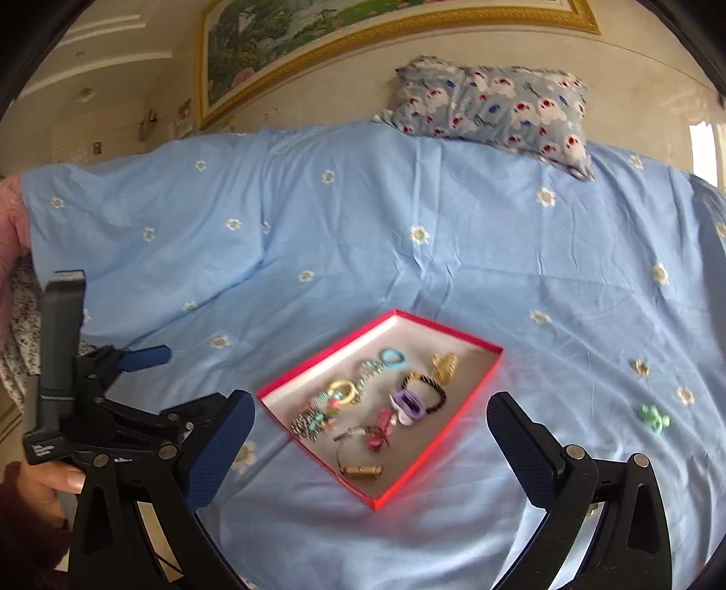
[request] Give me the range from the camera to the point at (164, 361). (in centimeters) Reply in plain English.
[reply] The distance from the camera to the point at (164, 361) is 21.5 centimeters.
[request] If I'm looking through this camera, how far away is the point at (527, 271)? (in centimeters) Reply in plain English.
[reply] From where the picture was taken, the point at (527, 271) is about 52.7 centimeters away.
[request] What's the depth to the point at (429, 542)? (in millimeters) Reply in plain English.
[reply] Looking through the camera, the point at (429, 542) is about 168 millimeters away.
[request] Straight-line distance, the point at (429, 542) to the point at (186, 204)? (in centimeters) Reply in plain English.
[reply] The distance from the point at (429, 542) to the point at (186, 204) is 101.1 centimeters.
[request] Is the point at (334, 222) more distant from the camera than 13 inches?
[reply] Yes.
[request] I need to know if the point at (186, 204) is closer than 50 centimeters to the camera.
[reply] No.
